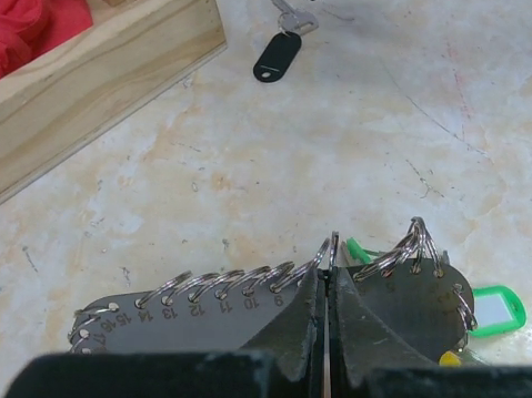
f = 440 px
Query: How far forward, along the gripper's axis, is the black-tagged key from the tips of the jaws, in centimeters?
Result: 19.5
Query: How far to the left or right of where the gripper is pointing is the black-tagged key, in centimeters? Positive means right.
Result: -3.9
